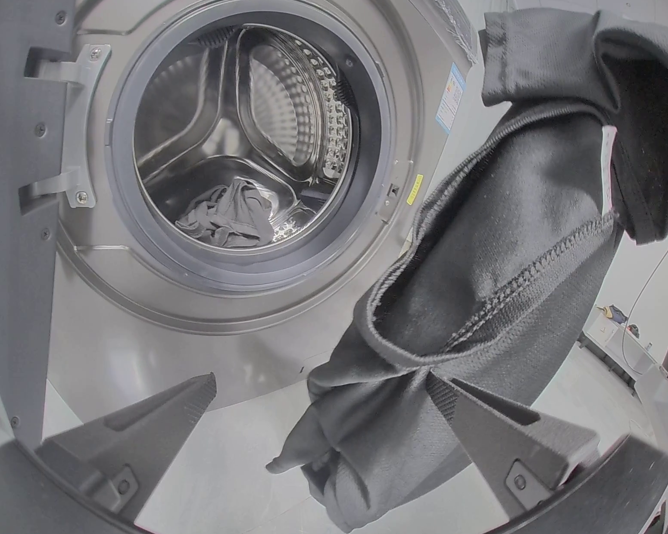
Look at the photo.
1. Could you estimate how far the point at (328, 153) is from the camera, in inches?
Its depth is about 21.0 in.
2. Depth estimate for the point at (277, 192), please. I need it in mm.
About 556 mm.
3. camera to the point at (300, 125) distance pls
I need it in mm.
The camera is 501 mm from the point at (300, 125).
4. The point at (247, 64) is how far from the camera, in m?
0.342 m.
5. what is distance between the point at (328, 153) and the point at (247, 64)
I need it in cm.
My estimate is 28.4 cm.
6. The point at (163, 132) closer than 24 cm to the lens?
No
